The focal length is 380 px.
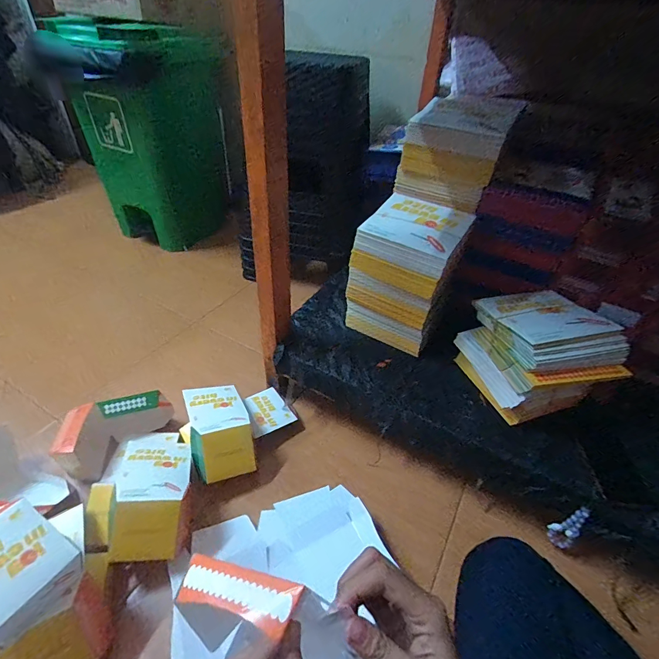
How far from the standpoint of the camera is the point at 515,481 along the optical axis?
2.057 ft

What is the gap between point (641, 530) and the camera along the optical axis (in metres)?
0.550

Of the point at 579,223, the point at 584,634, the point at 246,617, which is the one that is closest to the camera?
the point at 246,617

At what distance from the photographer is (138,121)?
1.102 metres

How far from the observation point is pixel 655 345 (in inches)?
26.08

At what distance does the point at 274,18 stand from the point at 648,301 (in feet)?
2.415

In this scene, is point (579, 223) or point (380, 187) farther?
point (380, 187)

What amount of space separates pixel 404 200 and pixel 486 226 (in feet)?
0.576

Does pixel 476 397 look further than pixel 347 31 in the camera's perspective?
No

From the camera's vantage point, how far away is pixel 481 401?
695 millimetres

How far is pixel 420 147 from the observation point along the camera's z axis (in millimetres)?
747

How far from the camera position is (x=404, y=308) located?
2.410ft

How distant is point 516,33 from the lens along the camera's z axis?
826 mm

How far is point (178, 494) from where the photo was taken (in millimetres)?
577

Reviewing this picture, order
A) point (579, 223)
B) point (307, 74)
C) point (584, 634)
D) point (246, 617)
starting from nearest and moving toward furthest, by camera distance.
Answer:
point (246, 617), point (584, 634), point (579, 223), point (307, 74)

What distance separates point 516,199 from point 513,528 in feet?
1.979

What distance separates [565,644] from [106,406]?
0.814m

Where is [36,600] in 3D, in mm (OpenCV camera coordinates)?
(-346, 319, 442)

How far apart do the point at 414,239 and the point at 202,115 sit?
0.797 metres

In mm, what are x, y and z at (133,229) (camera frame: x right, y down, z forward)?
(-737, -377, 1414)

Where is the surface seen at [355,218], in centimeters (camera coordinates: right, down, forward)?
(7.6, -32.3, 109.1)

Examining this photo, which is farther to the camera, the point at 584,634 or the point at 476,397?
the point at 476,397

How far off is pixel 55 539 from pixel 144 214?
113.4 centimetres
